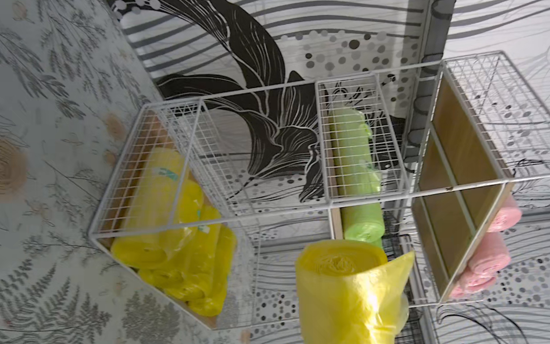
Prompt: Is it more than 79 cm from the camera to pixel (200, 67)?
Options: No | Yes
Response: No

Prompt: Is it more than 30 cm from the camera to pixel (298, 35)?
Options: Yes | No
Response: Yes

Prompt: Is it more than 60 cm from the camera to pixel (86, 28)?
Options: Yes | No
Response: No

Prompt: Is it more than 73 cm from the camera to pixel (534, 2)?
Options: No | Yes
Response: No

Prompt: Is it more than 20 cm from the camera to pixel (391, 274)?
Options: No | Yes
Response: No

